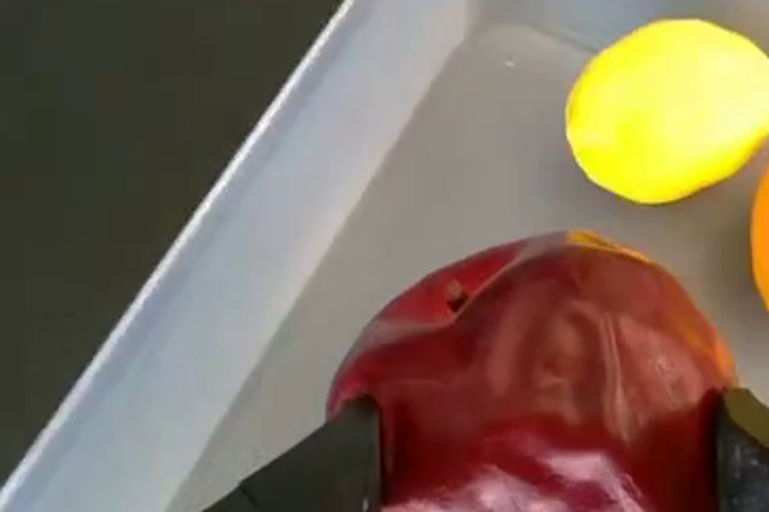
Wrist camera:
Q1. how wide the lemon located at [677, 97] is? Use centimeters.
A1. 6 cm

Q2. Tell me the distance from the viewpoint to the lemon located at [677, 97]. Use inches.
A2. 7 in

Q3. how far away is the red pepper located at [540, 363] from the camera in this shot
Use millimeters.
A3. 93 mm

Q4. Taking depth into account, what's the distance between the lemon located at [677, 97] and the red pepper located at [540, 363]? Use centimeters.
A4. 12 cm

